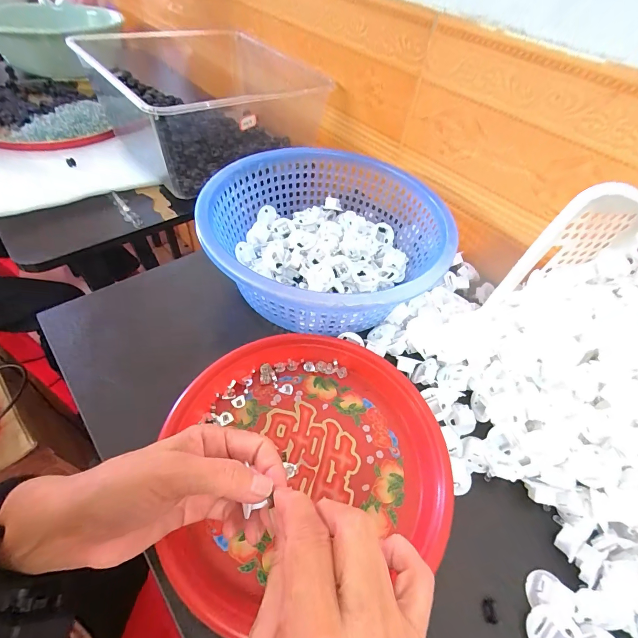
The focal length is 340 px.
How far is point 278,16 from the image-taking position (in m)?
0.507

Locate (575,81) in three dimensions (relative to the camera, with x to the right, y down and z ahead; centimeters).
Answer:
(25.0, -23.1, 33.2)

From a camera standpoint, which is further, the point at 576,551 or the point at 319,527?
the point at 576,551

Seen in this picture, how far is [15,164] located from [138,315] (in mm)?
395

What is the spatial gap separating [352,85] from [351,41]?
54mm

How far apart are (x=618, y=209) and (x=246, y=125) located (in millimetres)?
450

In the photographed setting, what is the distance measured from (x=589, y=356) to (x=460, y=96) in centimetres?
34.0

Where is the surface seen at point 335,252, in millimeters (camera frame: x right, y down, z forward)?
(20, -84, 430)

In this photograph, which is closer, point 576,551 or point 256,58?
point 576,551

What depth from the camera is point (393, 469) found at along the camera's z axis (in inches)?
12.11

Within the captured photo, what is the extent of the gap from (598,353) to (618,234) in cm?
13.2

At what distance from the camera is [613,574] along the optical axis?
257mm

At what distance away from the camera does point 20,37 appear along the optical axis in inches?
25.12

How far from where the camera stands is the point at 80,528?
0.185 m

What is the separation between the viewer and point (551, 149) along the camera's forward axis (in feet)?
1.214

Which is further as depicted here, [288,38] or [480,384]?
[288,38]

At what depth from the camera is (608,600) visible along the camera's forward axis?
251 mm

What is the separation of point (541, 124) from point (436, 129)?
13.6cm

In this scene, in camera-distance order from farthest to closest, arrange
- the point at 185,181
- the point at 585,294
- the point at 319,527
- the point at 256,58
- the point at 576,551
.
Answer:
the point at 256,58
the point at 185,181
the point at 585,294
the point at 576,551
the point at 319,527

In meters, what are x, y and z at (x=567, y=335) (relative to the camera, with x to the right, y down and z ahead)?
(0.243, 0.016, 0.333)

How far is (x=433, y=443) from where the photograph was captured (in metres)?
0.313

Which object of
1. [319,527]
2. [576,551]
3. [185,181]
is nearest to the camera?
[319,527]

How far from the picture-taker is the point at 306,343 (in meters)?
0.364
